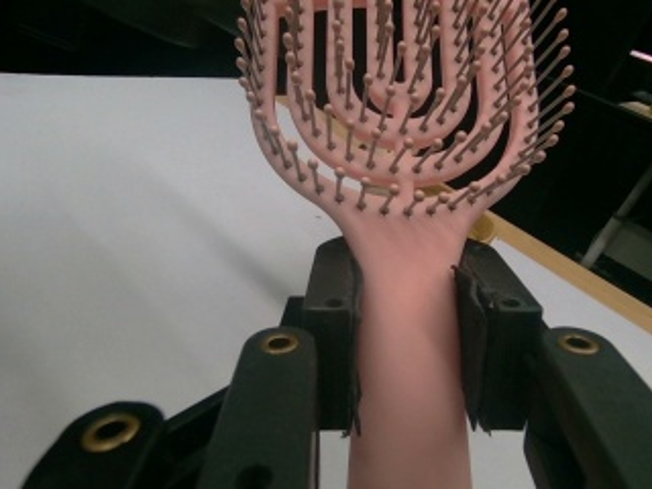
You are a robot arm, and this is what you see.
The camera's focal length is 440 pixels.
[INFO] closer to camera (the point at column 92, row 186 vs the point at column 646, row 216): The point at column 92, row 186
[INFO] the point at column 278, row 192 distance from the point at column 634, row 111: 95 cm
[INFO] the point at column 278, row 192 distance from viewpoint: 37 cm
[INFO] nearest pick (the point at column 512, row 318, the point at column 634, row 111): The point at column 512, row 318
